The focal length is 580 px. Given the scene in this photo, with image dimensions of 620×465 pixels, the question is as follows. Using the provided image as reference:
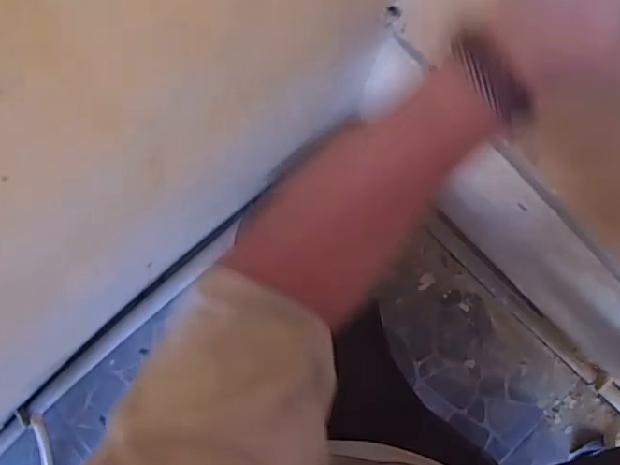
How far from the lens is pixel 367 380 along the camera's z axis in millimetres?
582

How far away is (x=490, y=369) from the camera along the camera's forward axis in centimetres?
72.4

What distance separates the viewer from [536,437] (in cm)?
71.6

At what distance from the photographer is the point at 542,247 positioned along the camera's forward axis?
21.55 inches

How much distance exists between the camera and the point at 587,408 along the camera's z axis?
27.91 inches

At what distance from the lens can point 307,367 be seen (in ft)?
0.922

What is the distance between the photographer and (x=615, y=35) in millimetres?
206

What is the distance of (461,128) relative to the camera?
274 millimetres
